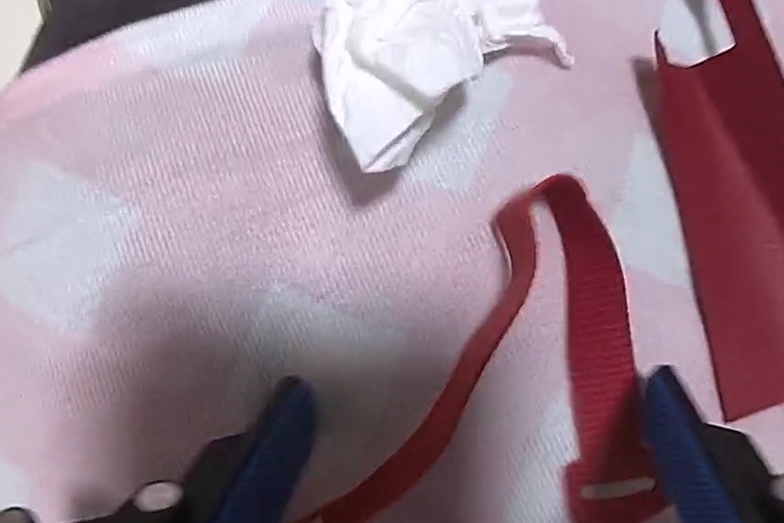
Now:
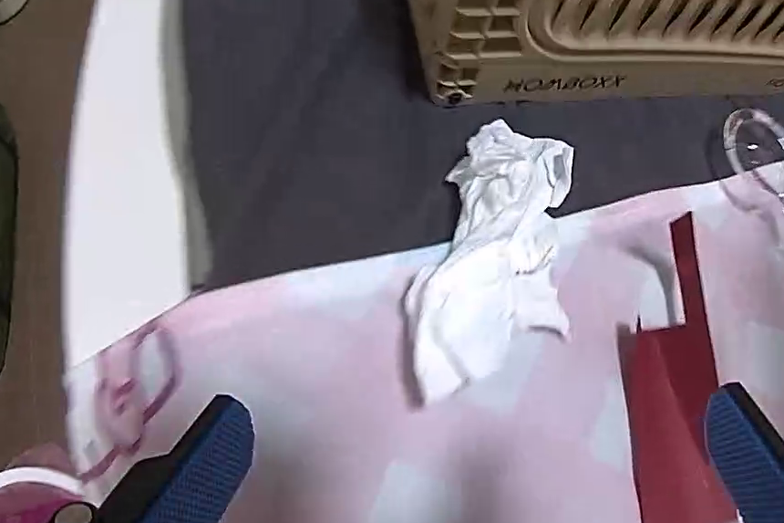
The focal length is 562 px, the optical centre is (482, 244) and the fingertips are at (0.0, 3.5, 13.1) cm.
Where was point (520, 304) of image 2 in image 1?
[485, 16]
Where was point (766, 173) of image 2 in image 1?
out of view
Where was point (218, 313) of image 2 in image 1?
[34, 95]
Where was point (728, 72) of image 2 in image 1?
out of view
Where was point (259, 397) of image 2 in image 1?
[98, 196]
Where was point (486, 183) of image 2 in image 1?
out of view
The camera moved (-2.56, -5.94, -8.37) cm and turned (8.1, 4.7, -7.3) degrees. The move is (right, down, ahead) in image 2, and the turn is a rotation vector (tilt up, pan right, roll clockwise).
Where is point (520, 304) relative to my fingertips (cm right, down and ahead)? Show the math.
Match in image 1: (485, 16)
Lens distortion: small
Without the rotation = (485, 16) rotated by (-8.1, -4.7, 7.3) degrees = (463, 103)
Shift in y = 103 - 304 = -201 px
Pixels from centre = 103 - 244 = -141 px
Depth = (focal length · move down - pixels from centre · move ahead) / shift = (562 · (-5.94) - (-141) · (-8.37)) / (-201) = (-3338.28 - 1180.17) / (-201) = -4518.45 / (-201) = 22.5 cm
Right of the camera = (x - centre x) · depth / focal length = (520 - 482) · 22.5 / 562 = 1.5 cm
Down from the camera = (y - centre y) · depth / focal length = (304 - 244) · 22.5 / 562 = 2.4 cm
From the fingertips = (right, down, depth) - fingertips = (1.5, 2.4, 22.5) - (0.0, 3.5, 13.1) = (1.5, -1.1, 9.4) cm
Between the fingers? no
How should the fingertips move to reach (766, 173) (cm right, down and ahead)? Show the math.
Match in image 1: out of view, so can't triangulate
Depth ≈ 29.2 cm
Right of the camera ≈ 16.3 cm
Down from the camera ≈ -4.1 cm
From the fingertips = (right, down, depth) - fingertips = (16.3, -4.1, 29.2) - (0.0, 3.5, 13.1) = (16.3, -7.6, 16.1) cm
Between the fingers? no
